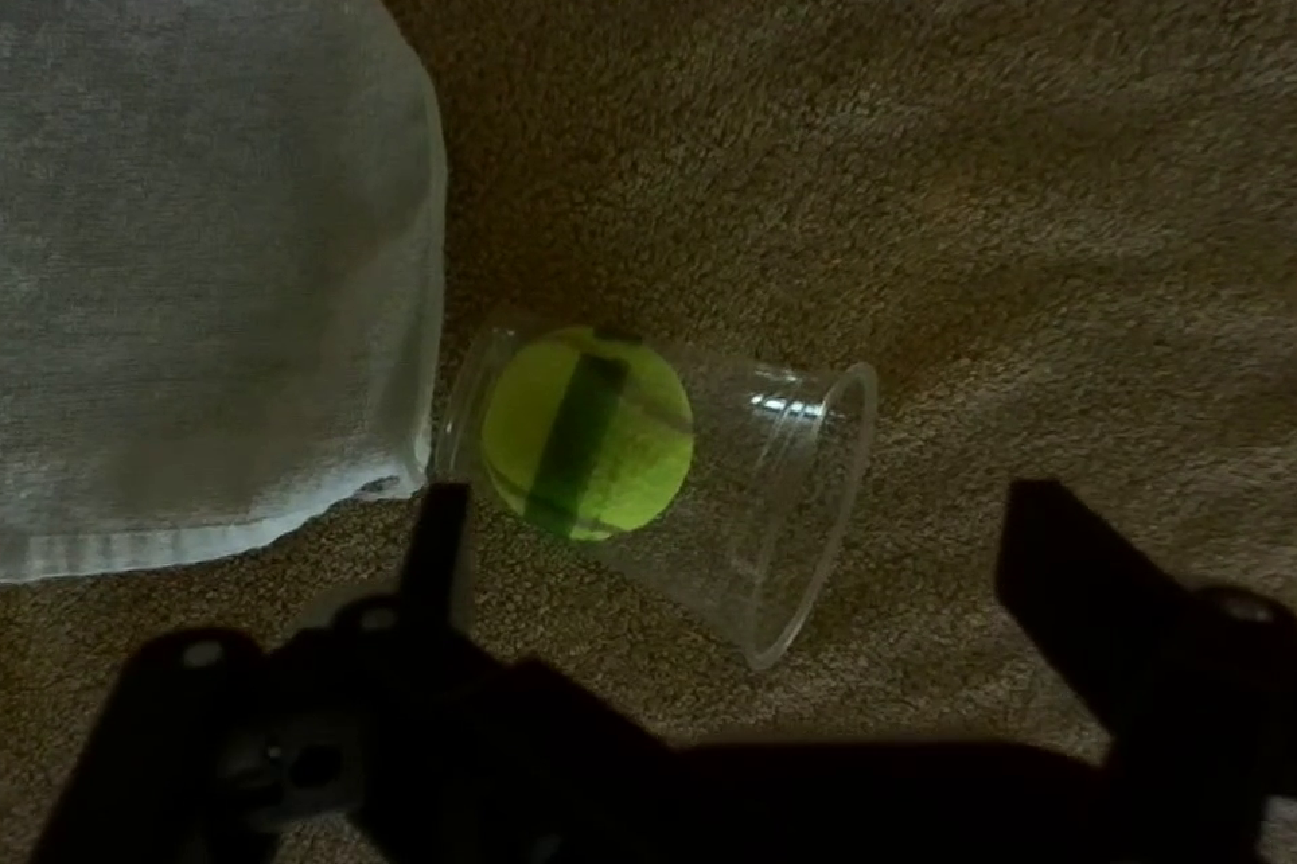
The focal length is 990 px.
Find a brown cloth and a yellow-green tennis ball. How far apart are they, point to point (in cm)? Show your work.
Brown cloth: at (977, 141), depth ≈ 32.1 cm
Yellow-green tennis ball: at (588, 415), depth ≈ 27.3 cm
Gap in the image plane ≈ 15.5 cm
Depth gap = 32.1 − 27.3 = 4.8 cm
Distance = √(gap in the image plane² + depth gap²) = √(15.5² + 4.8²) = 16.2 cm
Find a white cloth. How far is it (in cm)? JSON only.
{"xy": [69, 139], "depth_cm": 29.9}
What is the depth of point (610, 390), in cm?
27.3
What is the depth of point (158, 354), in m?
0.313
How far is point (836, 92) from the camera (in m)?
0.313
